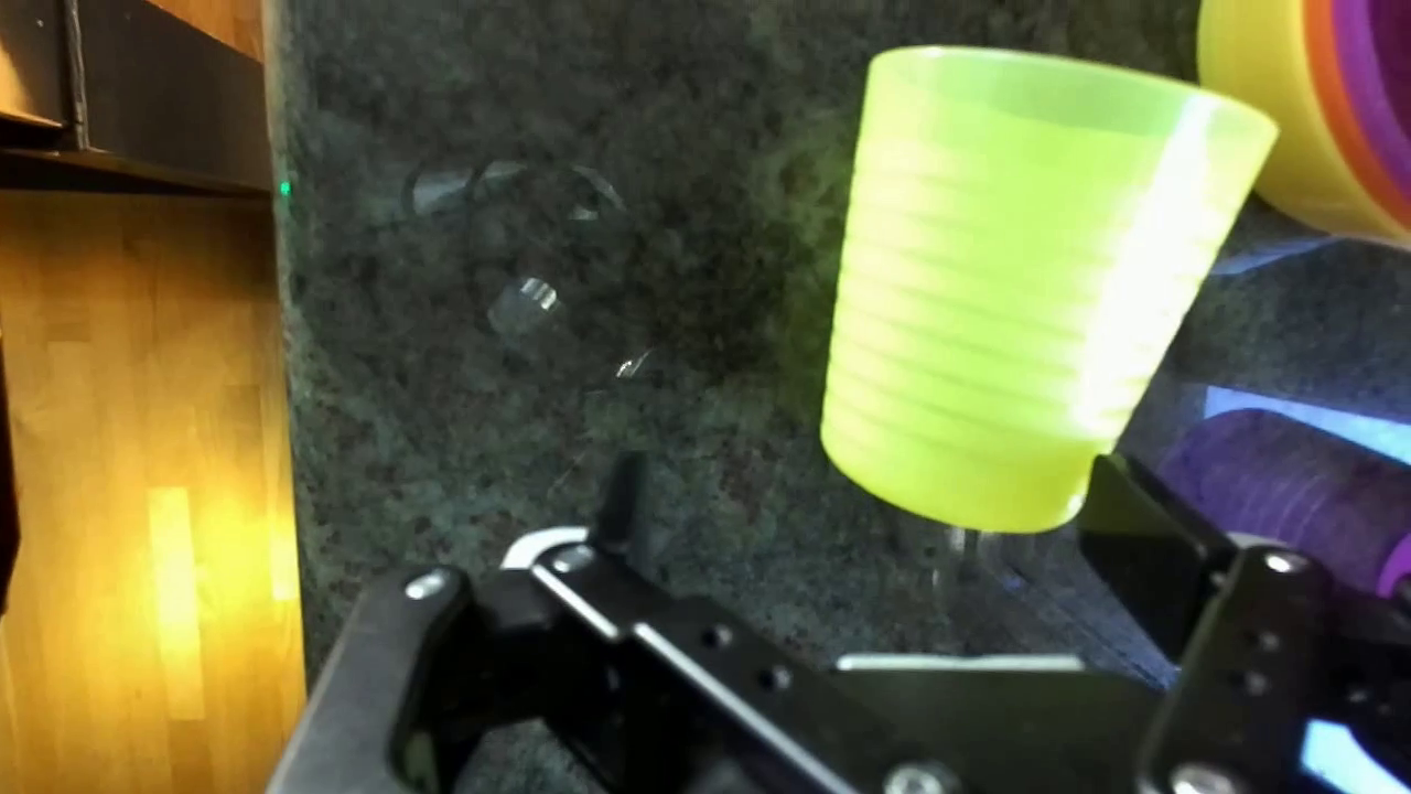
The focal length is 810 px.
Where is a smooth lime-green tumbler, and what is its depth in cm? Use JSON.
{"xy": [1055, 172], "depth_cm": 12.4}
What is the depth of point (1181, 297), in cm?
14.1
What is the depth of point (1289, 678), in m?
0.086
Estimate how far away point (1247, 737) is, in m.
0.075
